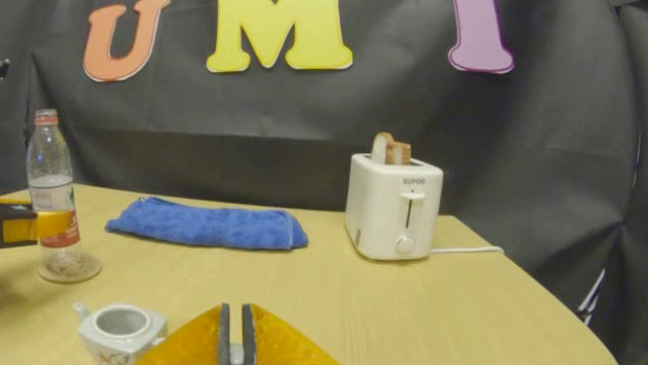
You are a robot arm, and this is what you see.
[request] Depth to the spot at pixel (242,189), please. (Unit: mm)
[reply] 739 mm
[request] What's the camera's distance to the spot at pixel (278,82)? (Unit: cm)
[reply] 68.1 cm
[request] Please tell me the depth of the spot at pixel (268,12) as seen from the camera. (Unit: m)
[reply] 0.650 m
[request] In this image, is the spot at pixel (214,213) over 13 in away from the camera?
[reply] yes
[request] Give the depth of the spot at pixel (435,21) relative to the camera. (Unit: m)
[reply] 0.568 m
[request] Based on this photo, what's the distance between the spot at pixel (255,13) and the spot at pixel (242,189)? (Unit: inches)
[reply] 19.0 in
